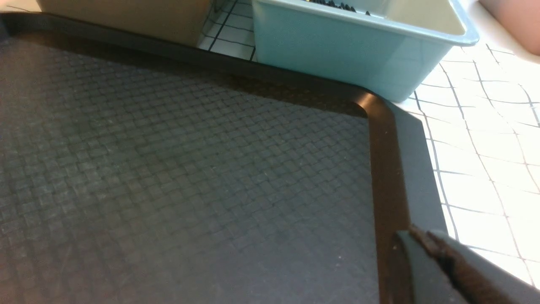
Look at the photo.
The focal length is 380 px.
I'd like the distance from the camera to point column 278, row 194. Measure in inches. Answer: Somewhere near 9.9 in.
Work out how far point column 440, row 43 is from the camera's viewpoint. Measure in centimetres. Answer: Close to 30.2 cm.
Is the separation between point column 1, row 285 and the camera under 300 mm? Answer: Yes.
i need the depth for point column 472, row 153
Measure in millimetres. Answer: Point column 472, row 153 sits about 305 mm away.
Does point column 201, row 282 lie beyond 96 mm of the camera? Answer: Yes.
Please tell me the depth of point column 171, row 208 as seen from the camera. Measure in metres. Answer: It's about 0.233 m away.
